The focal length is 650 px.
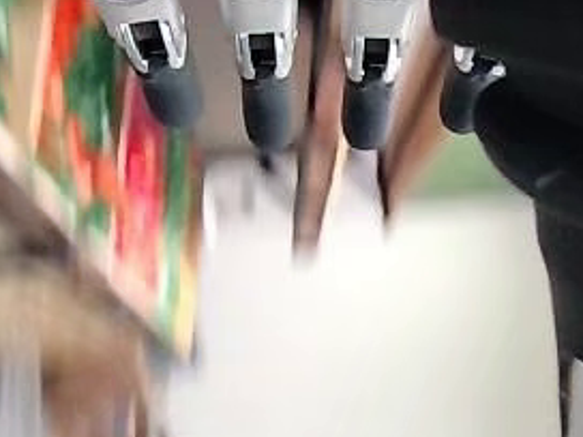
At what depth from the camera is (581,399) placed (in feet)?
0.273

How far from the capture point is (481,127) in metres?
0.075

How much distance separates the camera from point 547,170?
0.214 ft

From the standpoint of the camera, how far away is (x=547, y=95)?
0.211 ft

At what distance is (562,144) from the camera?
0.064 m

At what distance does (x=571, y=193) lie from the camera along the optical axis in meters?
0.064

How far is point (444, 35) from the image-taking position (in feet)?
0.232

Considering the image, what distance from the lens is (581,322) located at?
3.02 inches

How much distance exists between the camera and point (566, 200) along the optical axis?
0.212 ft
